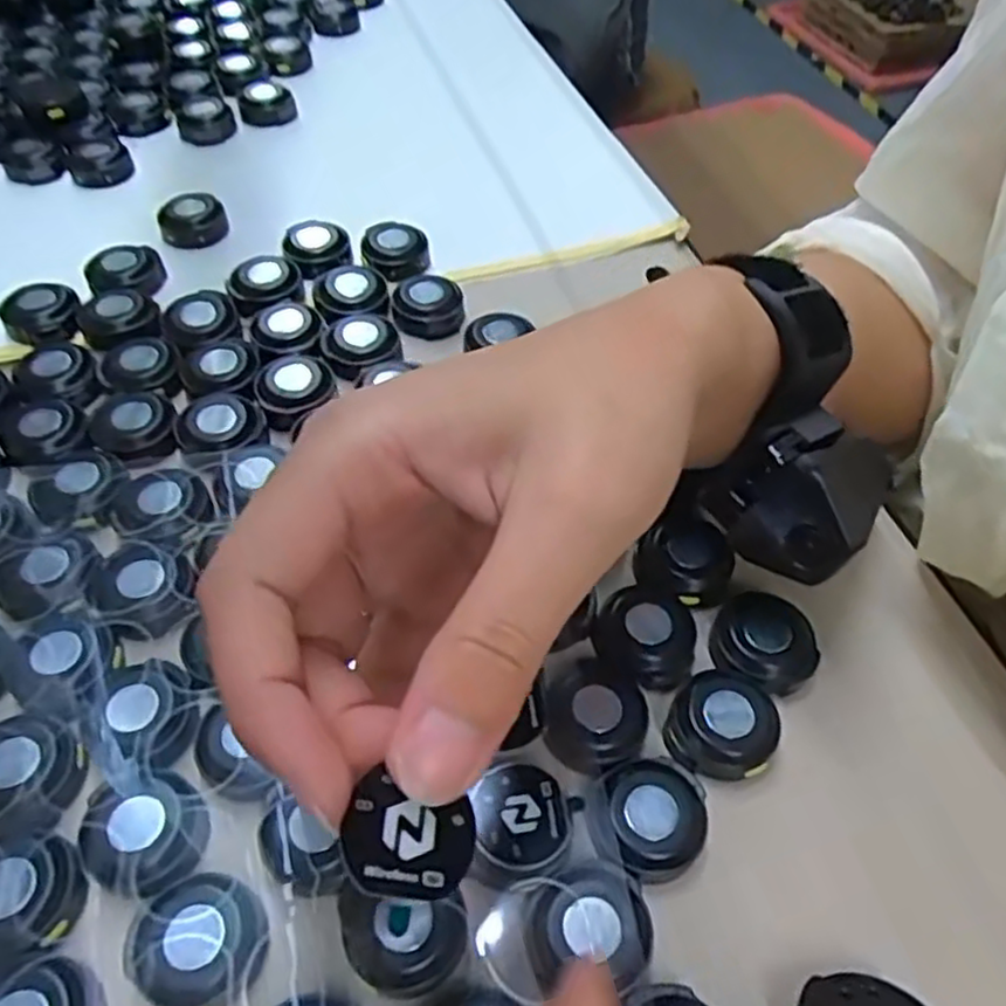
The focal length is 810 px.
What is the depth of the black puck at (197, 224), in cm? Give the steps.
Opposite edges: (157, 221), (228, 221)
Physical size ≈ 3.2 cm
Size in the image = 228 - 157 = 71 px
Depth = focal length · physical size / size in the image = 810 · 3.2 / 71 = 36.5 cm
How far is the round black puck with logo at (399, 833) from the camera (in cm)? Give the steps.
Opposite edges: (338, 835), (476, 834)
Physical size ≈ 2.4 cm
Size in the image = √((476 - 338)² + (835 - 834)²) = 138 px
Depth = focal length · physical size / size in the image = 810 · 2.4 / 138 = 14.1 cm
